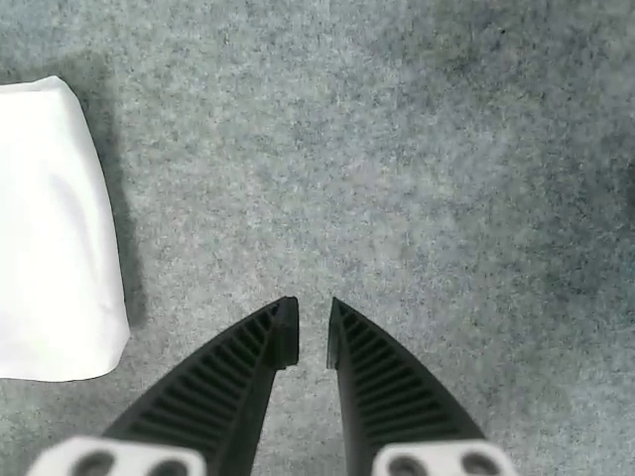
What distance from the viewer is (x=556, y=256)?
236mm

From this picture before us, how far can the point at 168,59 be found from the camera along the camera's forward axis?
22.0cm

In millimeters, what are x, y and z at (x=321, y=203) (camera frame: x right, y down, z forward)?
(-3, -18, 235)

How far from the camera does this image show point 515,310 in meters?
0.245

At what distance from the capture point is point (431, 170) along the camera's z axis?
0.227 metres

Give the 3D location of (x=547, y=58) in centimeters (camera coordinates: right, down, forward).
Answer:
(10.3, -8.4, 21.0)

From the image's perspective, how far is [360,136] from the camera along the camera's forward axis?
0.224 metres

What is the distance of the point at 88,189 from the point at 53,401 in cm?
14.1

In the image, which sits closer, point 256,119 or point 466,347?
point 256,119

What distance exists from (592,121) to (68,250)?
10.74 inches

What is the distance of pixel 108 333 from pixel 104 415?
2.84 inches

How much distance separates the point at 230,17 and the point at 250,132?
5.3 centimetres

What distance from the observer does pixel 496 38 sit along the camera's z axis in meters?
0.208

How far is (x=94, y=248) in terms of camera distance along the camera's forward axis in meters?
0.235

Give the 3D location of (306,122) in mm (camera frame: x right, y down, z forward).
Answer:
(-11, -58, 224)

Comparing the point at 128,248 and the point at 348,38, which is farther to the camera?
the point at 128,248

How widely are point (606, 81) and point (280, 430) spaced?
0.846 feet

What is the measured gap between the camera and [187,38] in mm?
217

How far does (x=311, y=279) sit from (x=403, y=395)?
0.155 metres

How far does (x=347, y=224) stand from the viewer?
0.237m

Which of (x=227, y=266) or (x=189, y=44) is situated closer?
(x=189, y=44)
